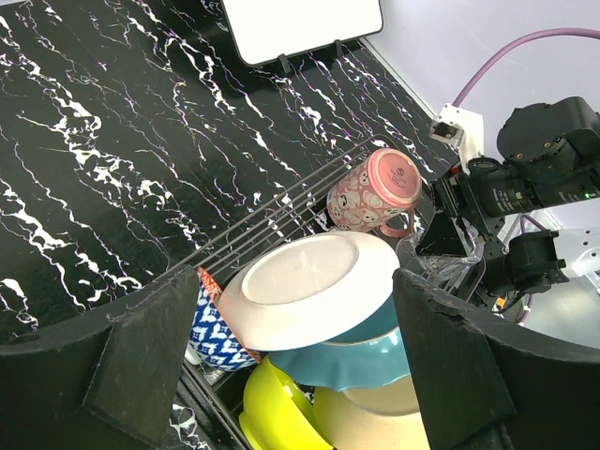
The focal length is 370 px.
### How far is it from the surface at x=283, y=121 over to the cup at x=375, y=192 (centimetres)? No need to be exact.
23 cm

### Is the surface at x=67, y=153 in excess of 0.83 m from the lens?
no

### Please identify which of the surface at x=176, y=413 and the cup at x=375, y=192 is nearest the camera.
the surface at x=176, y=413

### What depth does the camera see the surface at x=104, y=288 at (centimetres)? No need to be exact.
41 cm

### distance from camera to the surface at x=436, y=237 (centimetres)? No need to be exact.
45 cm

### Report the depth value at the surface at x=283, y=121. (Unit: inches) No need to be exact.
24 in

